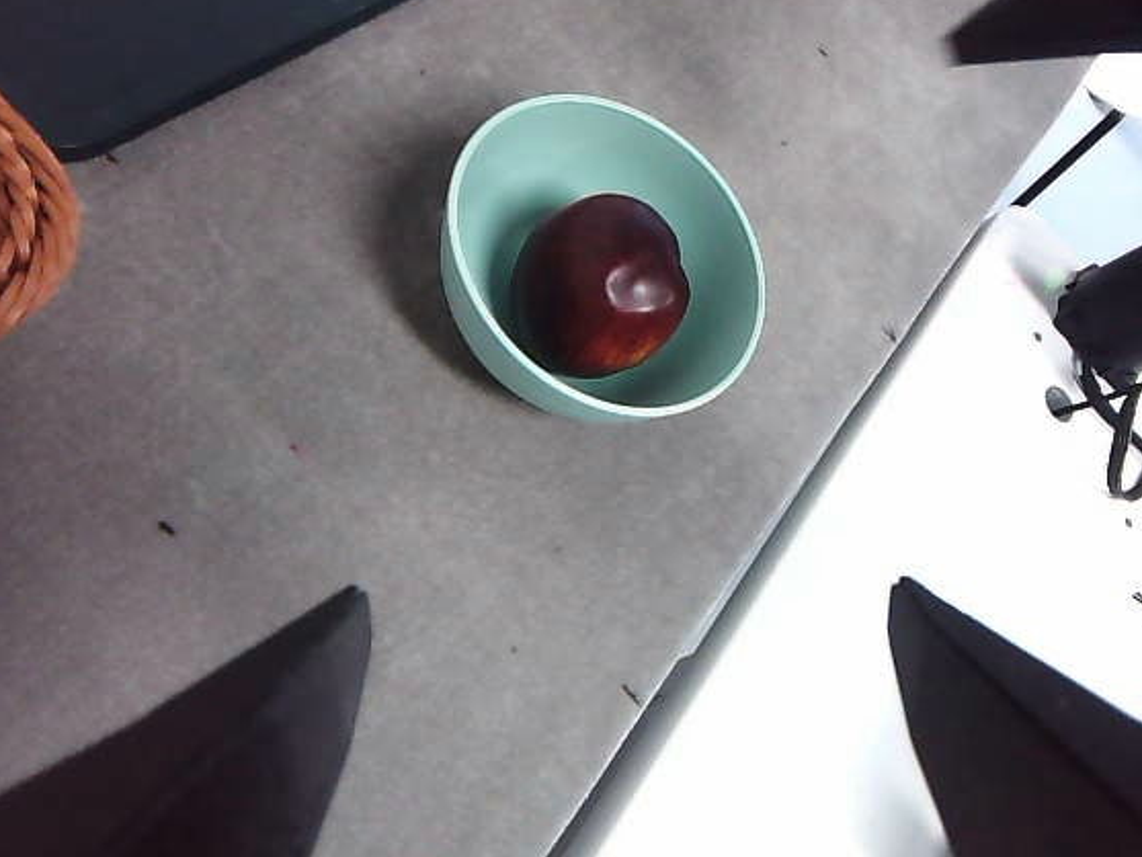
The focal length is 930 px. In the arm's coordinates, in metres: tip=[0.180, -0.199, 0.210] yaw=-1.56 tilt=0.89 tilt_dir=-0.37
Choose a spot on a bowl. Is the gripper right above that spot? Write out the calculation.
Bowl: at (546, 152)
Where the gripper would land: (371, 740)
Gap right in the image ≈ 0.032 m
Gap up in the image ≈ 0.202 m
Image right, in the arm's axes = (cos(yaw), sin(yaw)) = (cos(-1.56), sin(-1.56)) = (0.011, -1.000)
Image up, in the arm's axes = (-sin(yaw), cos(yaw)) = (1.000, 0.011)
Move = gap right × image right + gap up × image up = 0.032 × (0.011, -1.000) + 0.202 × (1.000, 0.011) = (0.202, -0.030) m
Target = tip + move = (0.180, -0.199) + (0.202, -0.030) = (0.382, -0.229) m
Length of the move = √(0.202² + (-0.030)²) = 0.204 m
Lined up (within 0.02 m)? 0.204 ≥ 0.02, so no
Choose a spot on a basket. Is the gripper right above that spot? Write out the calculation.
Basket: at (17, 197)
Where the gripper would land: (371, 740)
Gap right in the image ≈ -0.112 m
Gap up in the image ≈ 0.113 m
Image right, in the arm's axes = (cos(yaw), sin(yaw)) = (cos(-1.56), sin(-1.56)) = (0.011, -1.000)
Image up, in the arm's axes = (-sin(yaw), cos(yaw)) = (1.000, 0.011)
Move = gap right × image right + gap up × image up = -0.112 × (0.011, -1.000) + 0.113 × (1.000, 0.011) = (0.112, 0.113) m
Target = tip + move = (0.180, -0.199) + (0.112, 0.113) = (0.292, -0.086) m
Length of the move = √(0.112² + 0.113²) = 0.159 m
Lined up (within 0.02 m)? 0.159 ≥ 0.02, so no
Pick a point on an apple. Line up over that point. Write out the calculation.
Apple: at (601, 286)
Where the gripper would land: (371, 740)
Gap right in the image ≈ 0.048 m
Gap up in the image ≈ 0.138 m
Image right, in the arm's axes = (cos(yaw), sin(yaw)) = (cos(-1.56), sin(-1.56)) = (0.011, -1.000)
Image up, in the arm's axes = (-sin(yaw), cos(yaw)) = (1.000, 0.011)
Move = gap right × image right + gap up × image up = 0.048 × (0.011, -1.000) + 0.138 × (1.000, 0.011) = (0.139, -0.046) m
Target = tip + move = (0.180, -0.199) + (0.139, -0.046) = (0.319, -0.245) m
Length of the move = √(0.139² + (-0.046)²) = 0.146 m
Lined up to begin with (within 0.02 m)? 0.146 ≥ 0.02, so no
